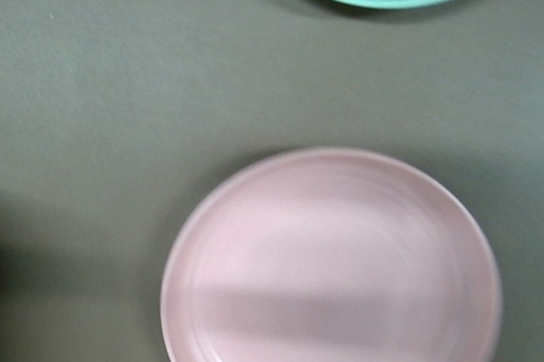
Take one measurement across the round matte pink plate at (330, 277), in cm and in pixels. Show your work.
Real size ≈ 20.3 cm
Opposite edges: (165, 337), (495, 267)
Size in pixels = √((495 - 165)² + (337 - 267)²) = 337 px
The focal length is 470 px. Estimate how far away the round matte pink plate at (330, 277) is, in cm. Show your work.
Distance from the camera = focal length × real size / size in pixels = 470 × 20.3 / 337 = 28.3 cm
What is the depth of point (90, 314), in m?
0.309
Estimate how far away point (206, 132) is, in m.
0.274
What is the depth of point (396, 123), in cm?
26.6
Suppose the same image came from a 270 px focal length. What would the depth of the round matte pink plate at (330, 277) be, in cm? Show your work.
Distance from the camera = focal length × real size / size in pixels = 270 × 20.3 / 337 = 16.3 cm
